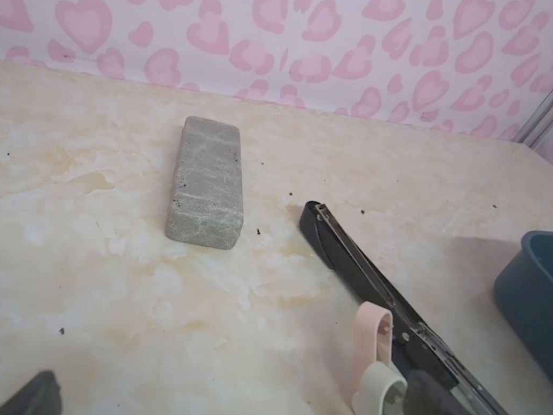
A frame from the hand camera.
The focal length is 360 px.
distance camera the grey speckled block located at 207,183
Options: 159 mm | 74 mm | 338 mm
338 mm
Can you tell whether the grey speckled block located at 207,183 is broader than 29 mm?
Options: Yes | No
Yes
